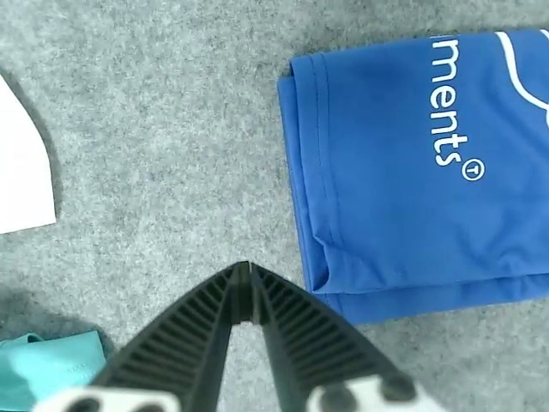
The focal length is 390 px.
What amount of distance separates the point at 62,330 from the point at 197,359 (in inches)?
8.07

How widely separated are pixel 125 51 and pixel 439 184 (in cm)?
19.3

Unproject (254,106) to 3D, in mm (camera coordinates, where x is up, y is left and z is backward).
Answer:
(58, 11, -223)

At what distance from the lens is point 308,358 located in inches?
3.49

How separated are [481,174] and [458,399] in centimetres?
15.0

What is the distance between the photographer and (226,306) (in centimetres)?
11.2

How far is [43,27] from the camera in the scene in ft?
0.705

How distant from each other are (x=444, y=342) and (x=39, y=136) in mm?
276

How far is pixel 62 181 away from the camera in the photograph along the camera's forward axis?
229mm

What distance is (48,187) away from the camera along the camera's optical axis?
226 millimetres

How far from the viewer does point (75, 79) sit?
0.721 ft

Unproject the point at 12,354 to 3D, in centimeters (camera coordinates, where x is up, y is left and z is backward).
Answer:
(-8.5, 15.1, -22.3)

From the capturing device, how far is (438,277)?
23.0 cm

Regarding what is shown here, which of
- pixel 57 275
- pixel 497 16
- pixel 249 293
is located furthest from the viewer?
pixel 57 275

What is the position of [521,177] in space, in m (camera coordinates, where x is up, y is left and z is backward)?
(0.017, -0.142, -0.222)

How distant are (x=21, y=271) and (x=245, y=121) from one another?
0.550 ft

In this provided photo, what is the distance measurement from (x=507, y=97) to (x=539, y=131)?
0.027 m

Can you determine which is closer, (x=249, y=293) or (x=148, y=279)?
(x=249, y=293)

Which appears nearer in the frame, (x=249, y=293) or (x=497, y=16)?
(x=249, y=293)

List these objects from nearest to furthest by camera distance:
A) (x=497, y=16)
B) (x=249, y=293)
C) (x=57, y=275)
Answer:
(x=249, y=293) → (x=497, y=16) → (x=57, y=275)

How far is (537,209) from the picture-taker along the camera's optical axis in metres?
0.226

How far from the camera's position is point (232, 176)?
0.230 metres
